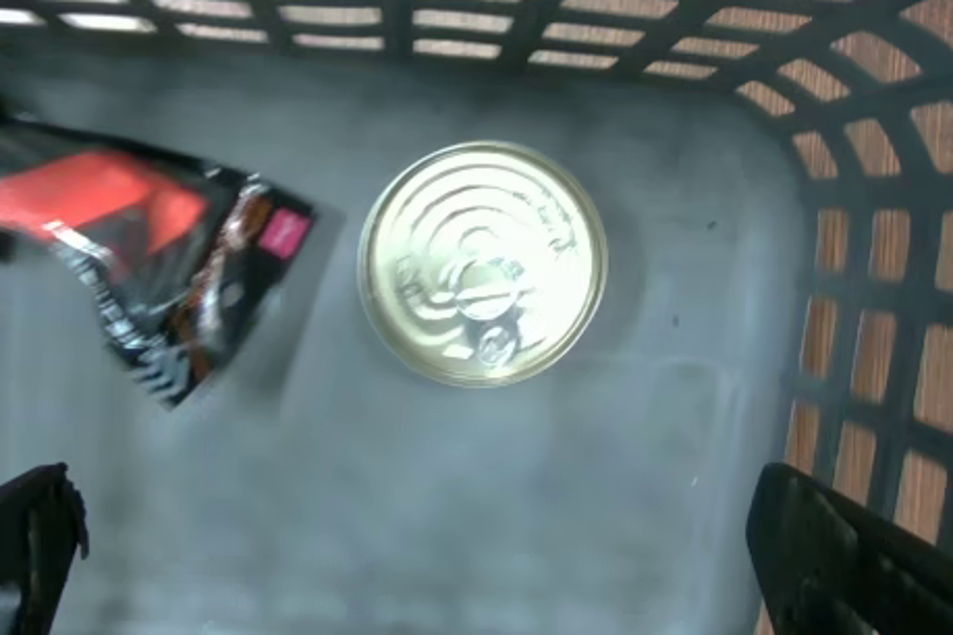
<question>From fingertips to the basket at (779, 57), what's the distance (meters)? Roughly is fine.</question>
<answer>0.16 metres</answer>
<question>Please estimate how far the can at (484, 239) lies ahead of the gripper tips along its pointing axis. (in meters) Roughly is fine.</question>
<answer>0.12 metres</answer>
<question>Is the can at (484, 239) leftwards compared to the claw?</question>
<answer>no</answer>
